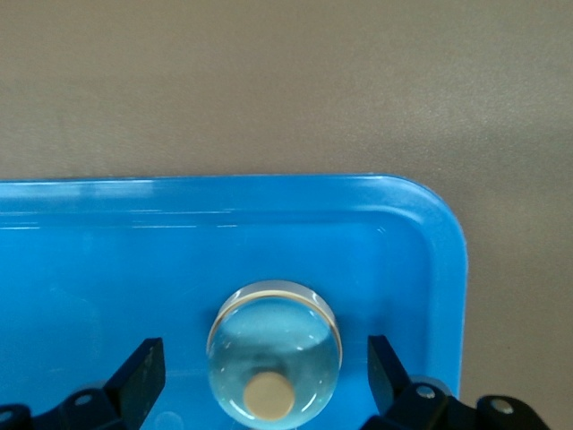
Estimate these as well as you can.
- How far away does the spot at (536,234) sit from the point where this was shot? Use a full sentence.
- The spot at (536,234) is at a depth of 16.5 centimeters.
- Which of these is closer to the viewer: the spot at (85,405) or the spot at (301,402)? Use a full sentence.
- Of the spot at (85,405) and the spot at (301,402), the one in front from the camera's view is the spot at (85,405).
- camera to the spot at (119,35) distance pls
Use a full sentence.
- The camera is separated from the spot at (119,35) by 15.6 centimeters.
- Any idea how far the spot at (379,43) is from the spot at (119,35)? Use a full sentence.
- The actual distance between the spot at (379,43) and the spot at (119,35) is close to 11.8 centimeters.
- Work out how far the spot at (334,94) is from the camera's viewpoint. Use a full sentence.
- The estimated depth of the spot at (334,94) from the camera is 15.8 centimeters.
